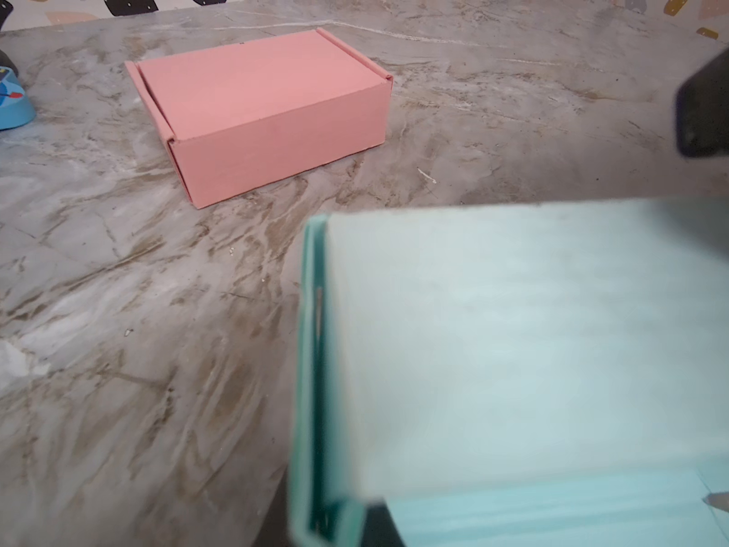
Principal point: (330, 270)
Query: Determine where the lid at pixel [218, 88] lies with respect to the gripper's fingertips, reporting x, y, z in inches with camera axes x right, y down, z forward.
Result: (-2.7, -6.7, 4.0)
